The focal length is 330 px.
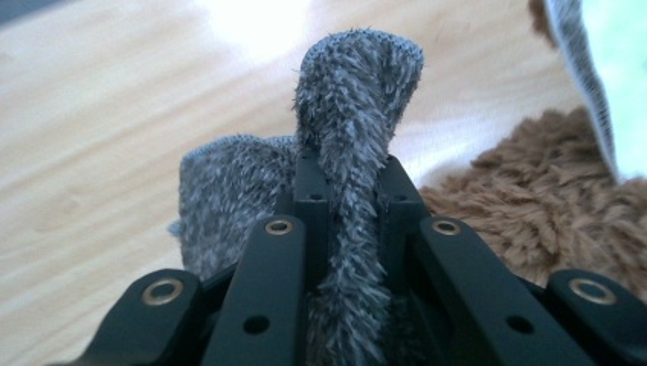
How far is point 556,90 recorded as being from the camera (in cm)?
22.8

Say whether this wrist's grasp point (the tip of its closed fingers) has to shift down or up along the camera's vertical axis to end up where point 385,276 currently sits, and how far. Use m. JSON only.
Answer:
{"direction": "down", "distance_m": 0.029}

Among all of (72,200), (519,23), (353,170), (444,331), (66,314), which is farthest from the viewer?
(519,23)

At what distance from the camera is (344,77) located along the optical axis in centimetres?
10.3

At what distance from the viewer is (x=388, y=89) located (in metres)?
0.11

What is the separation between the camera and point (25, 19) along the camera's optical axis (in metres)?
0.29

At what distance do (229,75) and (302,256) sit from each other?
21.8 centimetres

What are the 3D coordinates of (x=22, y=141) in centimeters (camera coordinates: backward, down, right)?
(-24.0, -3.1, -22.0)

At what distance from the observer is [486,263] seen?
0.07 metres

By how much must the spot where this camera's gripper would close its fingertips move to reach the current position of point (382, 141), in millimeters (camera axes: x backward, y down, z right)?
(7, -8, 13)

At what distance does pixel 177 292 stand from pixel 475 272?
5.6 cm

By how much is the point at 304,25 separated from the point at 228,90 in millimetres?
84

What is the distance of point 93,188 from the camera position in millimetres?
220

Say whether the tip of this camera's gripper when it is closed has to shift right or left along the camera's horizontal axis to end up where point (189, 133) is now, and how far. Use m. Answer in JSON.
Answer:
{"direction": "left", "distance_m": 0.099}

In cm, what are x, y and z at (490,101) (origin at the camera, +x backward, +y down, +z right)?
(-22.7, -5.6, 11.5)

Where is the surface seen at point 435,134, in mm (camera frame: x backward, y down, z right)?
(-219, -32, 74)

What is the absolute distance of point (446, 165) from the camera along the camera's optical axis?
0.21 meters

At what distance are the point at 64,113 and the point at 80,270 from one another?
126mm

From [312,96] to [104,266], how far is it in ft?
0.57

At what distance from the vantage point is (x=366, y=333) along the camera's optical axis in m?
0.08

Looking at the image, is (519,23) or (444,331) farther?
(519,23)

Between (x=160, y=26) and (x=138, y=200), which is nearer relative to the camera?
(x=138, y=200)

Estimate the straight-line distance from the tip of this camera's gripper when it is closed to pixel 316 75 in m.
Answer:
0.03

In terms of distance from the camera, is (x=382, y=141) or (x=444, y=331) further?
(x=382, y=141)

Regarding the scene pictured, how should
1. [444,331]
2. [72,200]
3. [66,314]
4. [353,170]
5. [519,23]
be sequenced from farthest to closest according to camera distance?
[519,23], [72,200], [66,314], [353,170], [444,331]

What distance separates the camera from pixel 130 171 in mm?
224

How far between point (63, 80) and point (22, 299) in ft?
0.55
